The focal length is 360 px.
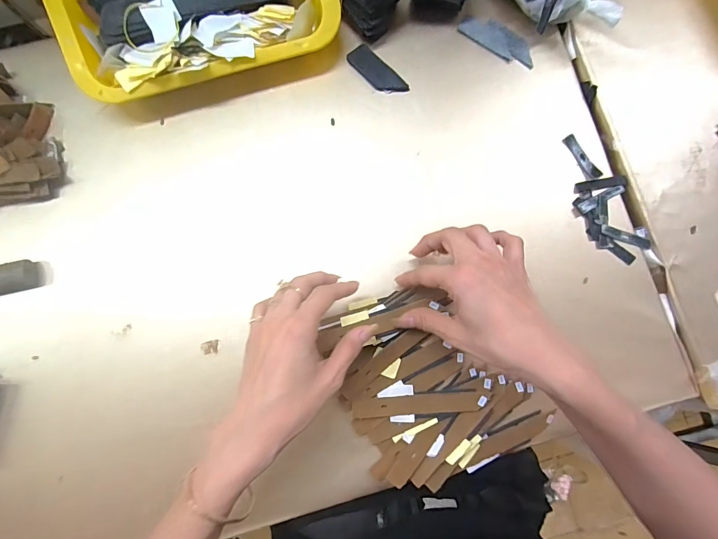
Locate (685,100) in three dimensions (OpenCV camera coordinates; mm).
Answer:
(340, -175, 377)

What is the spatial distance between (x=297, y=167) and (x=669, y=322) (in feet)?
1.30

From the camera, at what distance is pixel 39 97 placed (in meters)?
0.37

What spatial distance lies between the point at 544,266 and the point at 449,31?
0.873ft

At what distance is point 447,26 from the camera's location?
0.39 metres

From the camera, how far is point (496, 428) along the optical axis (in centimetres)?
33.3

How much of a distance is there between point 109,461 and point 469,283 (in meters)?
0.36

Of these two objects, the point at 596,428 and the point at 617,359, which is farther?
the point at 617,359

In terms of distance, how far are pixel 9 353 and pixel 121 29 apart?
12.57 inches

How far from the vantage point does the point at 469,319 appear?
0.26m

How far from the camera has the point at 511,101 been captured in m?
0.38

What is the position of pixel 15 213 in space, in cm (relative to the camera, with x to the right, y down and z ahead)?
(-33.4, -5.5, 35.3)

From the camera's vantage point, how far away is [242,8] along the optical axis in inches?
14.07

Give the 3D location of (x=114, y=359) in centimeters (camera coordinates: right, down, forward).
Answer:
(-23.2, 8.5, 34.4)

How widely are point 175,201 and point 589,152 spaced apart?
0.42 meters

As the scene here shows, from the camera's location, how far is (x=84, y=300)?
0.35 metres

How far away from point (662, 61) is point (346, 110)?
0.33m

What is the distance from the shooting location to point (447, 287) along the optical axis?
0.27 m

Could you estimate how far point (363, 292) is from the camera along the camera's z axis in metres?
0.36
